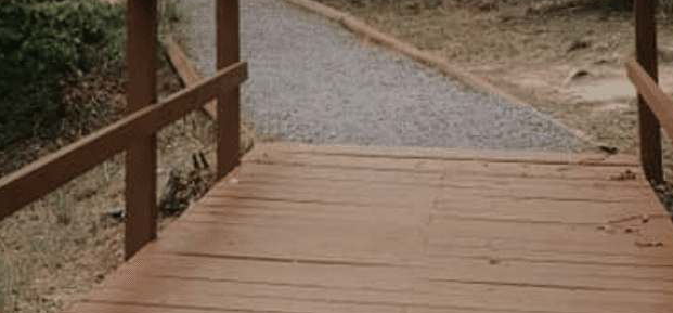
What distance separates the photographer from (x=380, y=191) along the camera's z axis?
6245 millimetres

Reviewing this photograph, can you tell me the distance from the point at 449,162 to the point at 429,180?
0.42 m

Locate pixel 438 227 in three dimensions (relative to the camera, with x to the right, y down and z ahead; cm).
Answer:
(44, 31, 553)

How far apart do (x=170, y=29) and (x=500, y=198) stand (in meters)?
7.62

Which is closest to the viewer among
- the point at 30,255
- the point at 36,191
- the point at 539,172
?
the point at 36,191

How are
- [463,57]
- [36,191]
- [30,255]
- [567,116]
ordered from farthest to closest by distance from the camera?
1. [463,57]
2. [567,116]
3. [30,255]
4. [36,191]

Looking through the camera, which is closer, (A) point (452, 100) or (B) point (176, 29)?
(A) point (452, 100)

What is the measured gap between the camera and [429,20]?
14.7 m

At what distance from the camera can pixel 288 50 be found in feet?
42.0

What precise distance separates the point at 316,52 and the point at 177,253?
306 inches

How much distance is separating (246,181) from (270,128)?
2.95 m

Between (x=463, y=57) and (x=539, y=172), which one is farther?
(x=463, y=57)

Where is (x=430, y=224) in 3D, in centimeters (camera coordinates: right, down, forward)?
(41, 30, 559)

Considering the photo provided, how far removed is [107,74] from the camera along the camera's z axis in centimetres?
1176

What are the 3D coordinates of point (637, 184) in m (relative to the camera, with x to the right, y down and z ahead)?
(1.46, 0.14, 6.26)

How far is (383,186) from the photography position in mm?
6335

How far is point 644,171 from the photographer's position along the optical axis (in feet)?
21.4

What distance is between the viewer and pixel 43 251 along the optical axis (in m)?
7.85

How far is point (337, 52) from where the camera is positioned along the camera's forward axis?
12.7m

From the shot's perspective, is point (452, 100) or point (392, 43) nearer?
point (452, 100)

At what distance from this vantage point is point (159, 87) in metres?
11.1

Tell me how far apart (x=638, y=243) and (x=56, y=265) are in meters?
3.73

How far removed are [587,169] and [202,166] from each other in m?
2.60
